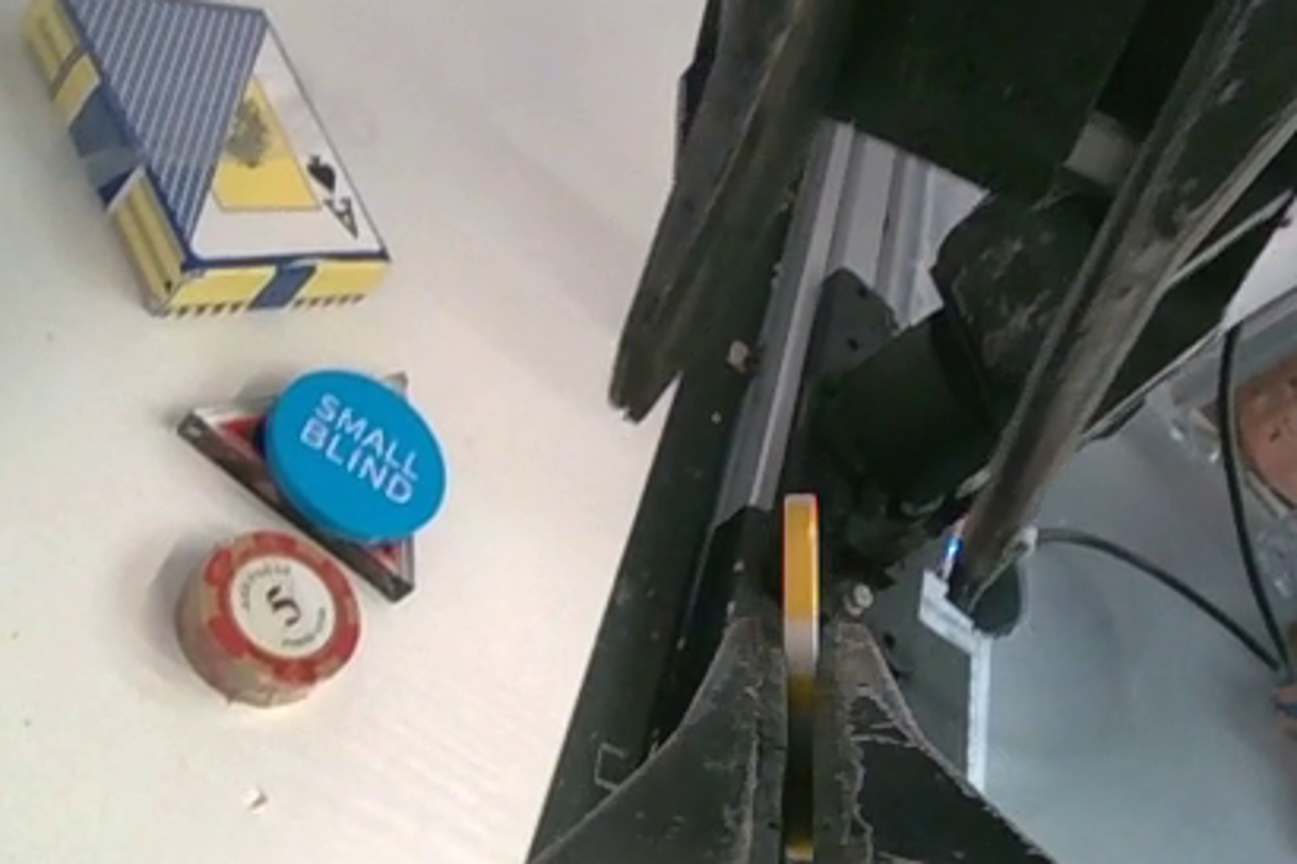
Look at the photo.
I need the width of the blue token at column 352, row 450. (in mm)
49mm
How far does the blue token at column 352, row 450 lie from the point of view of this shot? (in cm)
35.6cm
